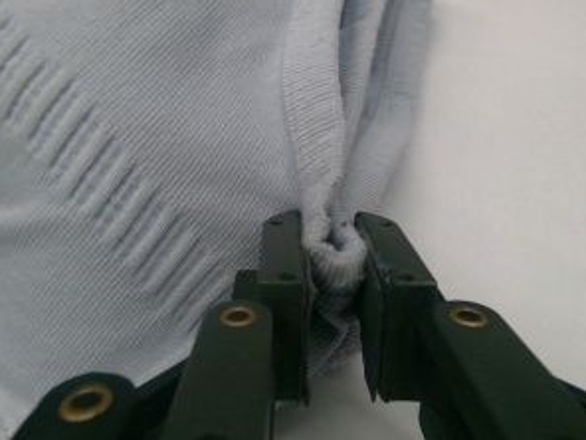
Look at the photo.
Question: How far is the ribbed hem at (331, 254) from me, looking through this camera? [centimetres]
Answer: roughly 9.0 centimetres

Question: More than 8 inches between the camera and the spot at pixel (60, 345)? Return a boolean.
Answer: false

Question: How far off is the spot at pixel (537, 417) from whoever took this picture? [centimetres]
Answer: roughly 4.9 centimetres

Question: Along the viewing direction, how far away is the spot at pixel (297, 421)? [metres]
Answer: roughly 0.111 metres

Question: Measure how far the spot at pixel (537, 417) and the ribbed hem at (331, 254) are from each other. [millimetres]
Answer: roughly 48 millimetres

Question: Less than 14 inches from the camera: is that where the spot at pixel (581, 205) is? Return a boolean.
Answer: true

